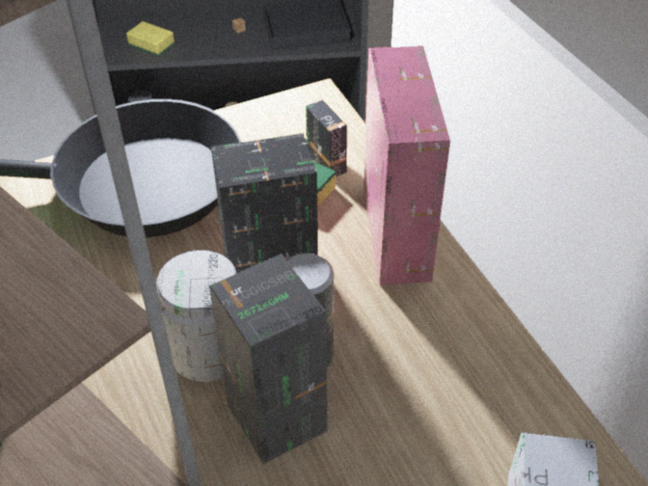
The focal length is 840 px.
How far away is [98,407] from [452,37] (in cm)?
62.9

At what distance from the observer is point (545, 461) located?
71.6 cm

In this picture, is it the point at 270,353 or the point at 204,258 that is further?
the point at 204,258

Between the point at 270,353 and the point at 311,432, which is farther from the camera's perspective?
the point at 311,432

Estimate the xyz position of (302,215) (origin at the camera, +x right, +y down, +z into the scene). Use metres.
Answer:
(-0.023, -0.028, 0.872)

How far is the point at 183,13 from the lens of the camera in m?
2.280

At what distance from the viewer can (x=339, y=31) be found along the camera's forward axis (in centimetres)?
214.6

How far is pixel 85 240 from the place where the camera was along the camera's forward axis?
100.5 cm

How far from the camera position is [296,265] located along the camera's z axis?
79.4 cm

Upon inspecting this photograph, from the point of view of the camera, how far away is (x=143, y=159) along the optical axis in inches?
43.39

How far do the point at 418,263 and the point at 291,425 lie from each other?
9.85 inches

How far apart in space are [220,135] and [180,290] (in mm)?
357

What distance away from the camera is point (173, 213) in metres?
1.031

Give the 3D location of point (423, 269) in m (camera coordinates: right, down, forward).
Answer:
(0.111, 0.029, 0.940)

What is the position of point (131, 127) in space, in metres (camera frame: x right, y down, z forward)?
(-0.260, -0.156, 1.126)

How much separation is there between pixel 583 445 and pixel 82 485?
45.1 centimetres

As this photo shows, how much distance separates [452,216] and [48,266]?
0.741 metres

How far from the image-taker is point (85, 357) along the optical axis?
21.94 inches

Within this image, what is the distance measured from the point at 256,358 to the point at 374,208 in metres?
0.326

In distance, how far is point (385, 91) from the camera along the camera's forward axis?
86.4 cm
